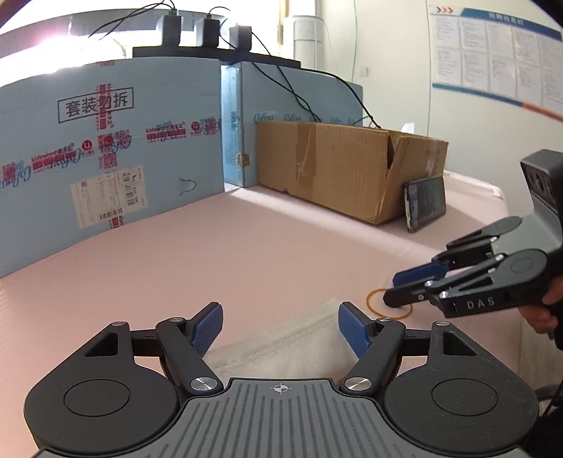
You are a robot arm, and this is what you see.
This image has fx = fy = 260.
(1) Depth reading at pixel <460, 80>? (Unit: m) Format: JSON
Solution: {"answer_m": 1.373}
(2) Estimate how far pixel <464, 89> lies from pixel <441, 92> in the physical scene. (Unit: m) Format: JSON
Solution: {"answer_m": 0.204}
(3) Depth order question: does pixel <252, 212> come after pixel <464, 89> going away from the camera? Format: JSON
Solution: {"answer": false}
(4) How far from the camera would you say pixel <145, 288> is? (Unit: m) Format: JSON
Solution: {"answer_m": 0.248}
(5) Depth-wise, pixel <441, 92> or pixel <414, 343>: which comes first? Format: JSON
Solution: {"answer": "pixel <414, 343>"}
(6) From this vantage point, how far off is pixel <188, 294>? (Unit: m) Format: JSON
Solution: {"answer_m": 0.244}
